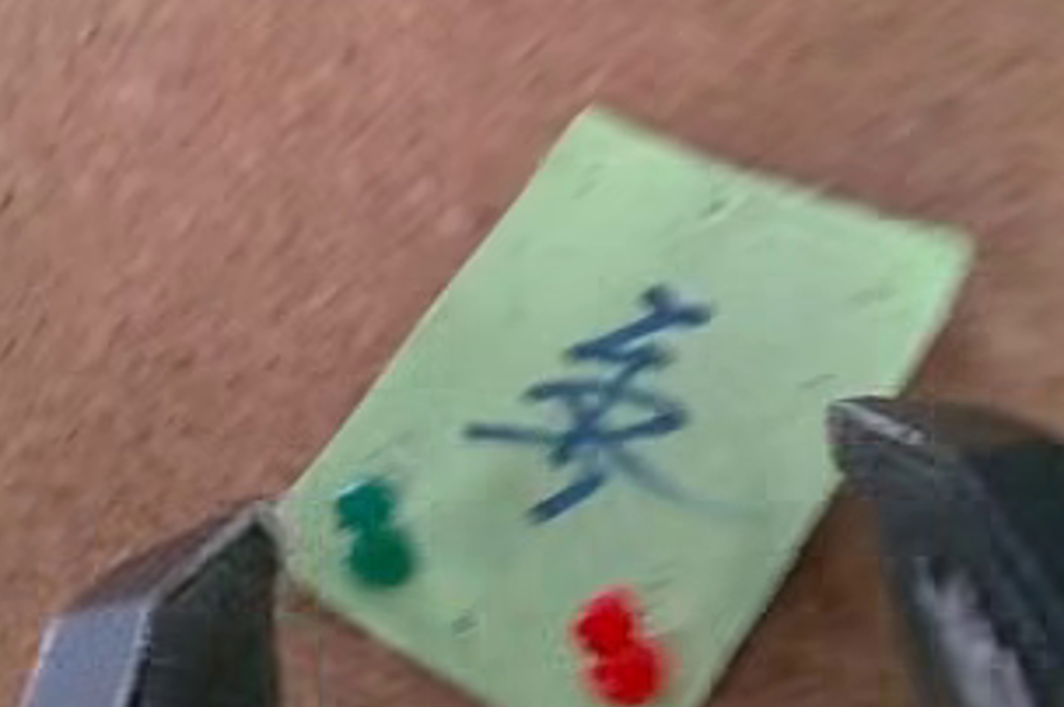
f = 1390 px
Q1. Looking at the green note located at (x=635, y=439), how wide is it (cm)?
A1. 5.3 centimeters

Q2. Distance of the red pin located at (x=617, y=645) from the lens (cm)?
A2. 14.4 centimeters

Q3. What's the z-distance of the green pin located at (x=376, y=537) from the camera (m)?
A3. 0.155 meters

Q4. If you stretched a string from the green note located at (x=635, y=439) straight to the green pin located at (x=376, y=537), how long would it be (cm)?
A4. 3.1 centimeters

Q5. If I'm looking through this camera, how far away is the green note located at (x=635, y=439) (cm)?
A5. 15.7 centimeters

